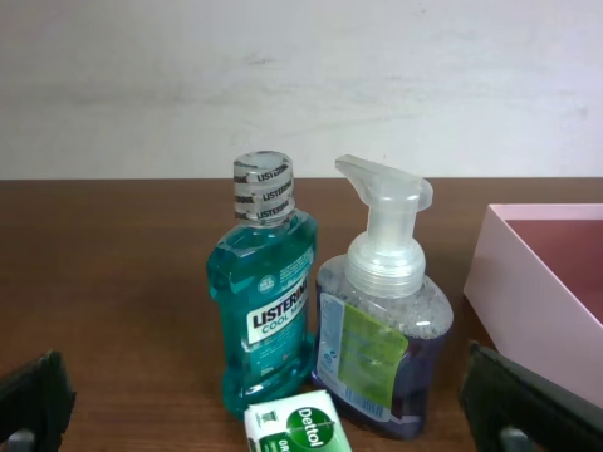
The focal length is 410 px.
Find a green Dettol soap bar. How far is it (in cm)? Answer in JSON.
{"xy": [300, 427], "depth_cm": 23.6}
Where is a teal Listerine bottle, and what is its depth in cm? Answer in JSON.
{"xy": [263, 301], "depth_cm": 22.5}
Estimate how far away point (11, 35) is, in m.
0.544
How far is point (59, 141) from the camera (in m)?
0.616
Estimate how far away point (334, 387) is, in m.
0.271
